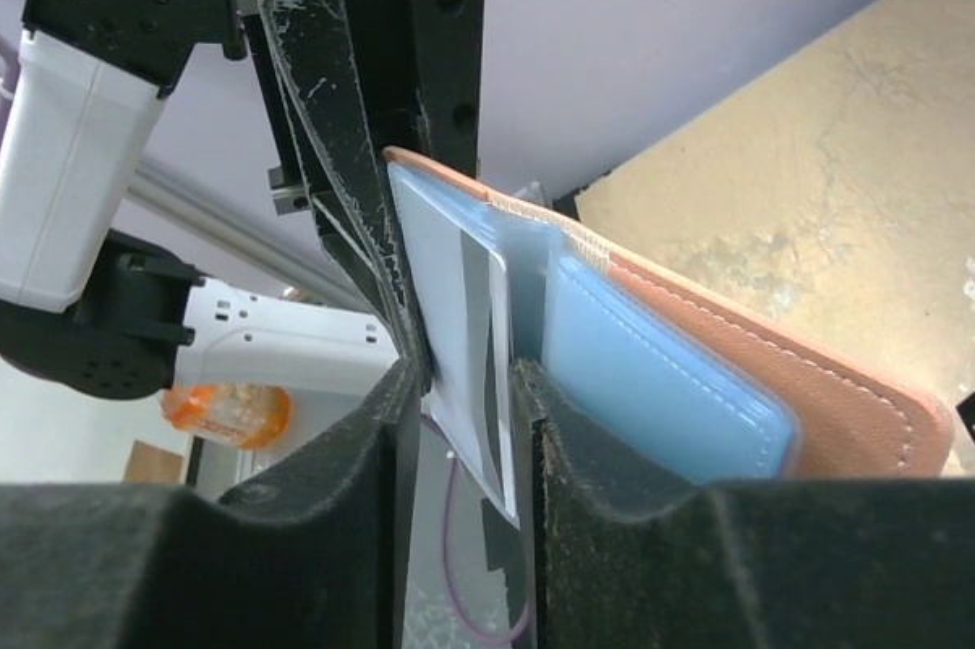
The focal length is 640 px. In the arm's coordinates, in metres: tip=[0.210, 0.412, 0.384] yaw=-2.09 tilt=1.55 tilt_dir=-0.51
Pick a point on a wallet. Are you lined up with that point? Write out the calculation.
Wallet: at (825, 395)
Spot straight below the gripper: (883, 611)
Error right in the image: about 0.070 m (measured in the arm's xy plane; from this camera angle, the point appears left of the landing spot)
Error up in the image: about -0.032 m (measured in the arm's xy plane; from this camera angle, the point appears above the landing spot)
Image right, in the arm's axes = (cos(yaw), sin(yaw)) = (cos(-2.09), sin(-2.09)) = (-0.496, -0.868)
Image up, in the arm's axes = (-sin(yaw), cos(yaw)) = (0.868, -0.496)
Move = error right * image right + error up * image up = 0.070 * (-0.496, -0.868) + (-0.032) * (0.868, -0.496) = (-0.062, -0.045) m
Target = tip + move = (0.210, 0.412) + (-0.062, -0.045) = (0.148, 0.367) m
Length of the move = sqrt((-0.062)^2 + (-0.045)^2) = 0.077 m
Lined up (within 0.02 m)? 0.077 >= 0.02, so no
